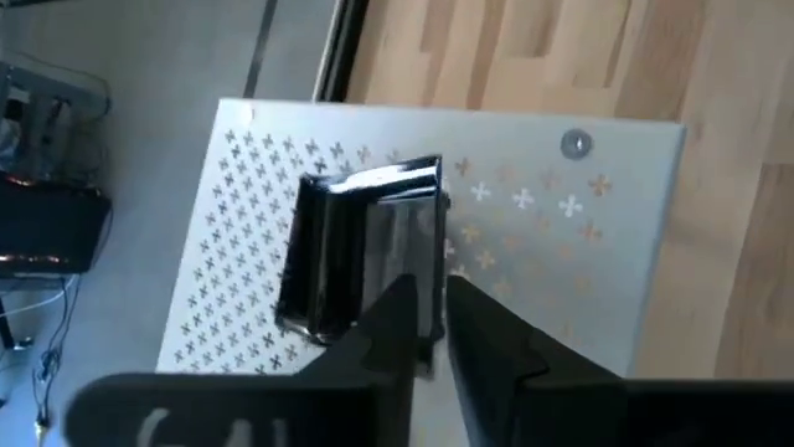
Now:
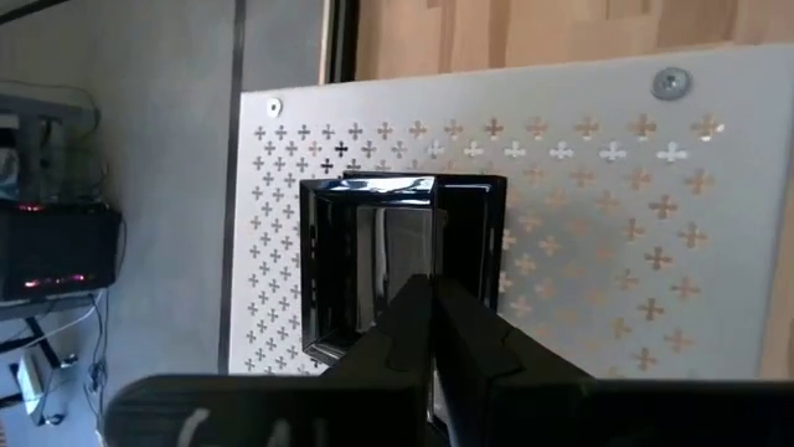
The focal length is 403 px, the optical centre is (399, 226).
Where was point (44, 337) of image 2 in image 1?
[3, 314]
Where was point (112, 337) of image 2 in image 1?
[74, 325]
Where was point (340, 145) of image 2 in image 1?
[296, 158]
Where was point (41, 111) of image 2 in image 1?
[54, 90]
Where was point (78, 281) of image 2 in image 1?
[52, 263]
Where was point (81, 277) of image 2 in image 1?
[56, 259]
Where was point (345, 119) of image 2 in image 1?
[305, 135]
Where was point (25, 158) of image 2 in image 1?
[27, 132]
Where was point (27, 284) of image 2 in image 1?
[1, 258]
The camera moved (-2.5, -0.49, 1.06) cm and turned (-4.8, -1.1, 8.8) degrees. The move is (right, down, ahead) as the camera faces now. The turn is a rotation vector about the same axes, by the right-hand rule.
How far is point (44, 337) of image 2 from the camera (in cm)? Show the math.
Match in image 1: (3, 314)
Lens distortion: small
Without the rotation = (3, 314) rotated by (4.8, 1.1, -8.8) degrees = (40, 334)
Disparity in x = 40 - 44 = -4 px, too small to triangulate
Depth ≈ 264.5 cm
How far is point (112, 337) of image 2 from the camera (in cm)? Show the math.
Match in image 1: (74, 325)
Lens distortion: small
Without the rotation = (74, 325) rotated by (4.8, 1.1, -8.8) degrees = (109, 335)
Disparity in x = 109 - 112 = -3 px, too small to triangulate
Depth ≈ 240.1 cm
